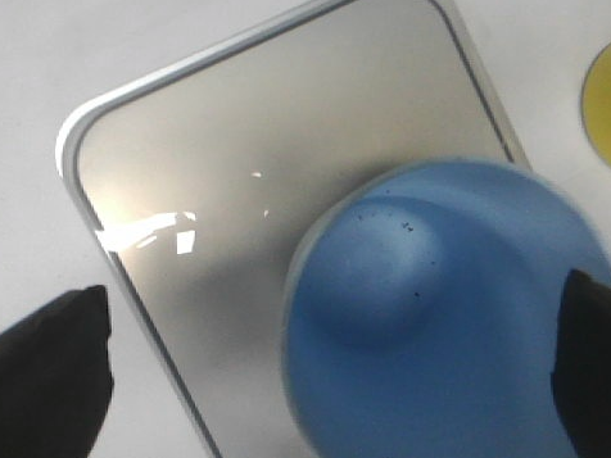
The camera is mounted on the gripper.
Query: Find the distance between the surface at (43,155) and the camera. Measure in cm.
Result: The camera is 22.6 centimeters from the surface at (43,155).
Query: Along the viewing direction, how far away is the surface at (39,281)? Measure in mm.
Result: Somewhere near 228 millimeters.
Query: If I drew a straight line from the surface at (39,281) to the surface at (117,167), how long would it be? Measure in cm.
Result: I get 6.1 centimeters.
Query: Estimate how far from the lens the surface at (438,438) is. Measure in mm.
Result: Approximately 156 millimeters.
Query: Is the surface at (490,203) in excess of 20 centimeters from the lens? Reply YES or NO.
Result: NO
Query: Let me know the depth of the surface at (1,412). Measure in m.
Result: The surface at (1,412) sits about 0.075 meters away.
